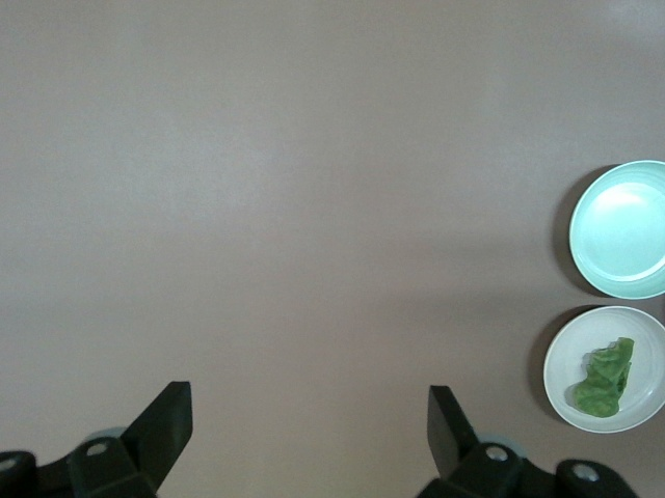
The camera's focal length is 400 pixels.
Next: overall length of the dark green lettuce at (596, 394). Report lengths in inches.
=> 4.4 in.
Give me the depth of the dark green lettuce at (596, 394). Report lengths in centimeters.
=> 59.6 cm.
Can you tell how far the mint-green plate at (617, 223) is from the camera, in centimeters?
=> 58.2 cm.
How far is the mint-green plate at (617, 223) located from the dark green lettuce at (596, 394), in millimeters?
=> 256 mm.
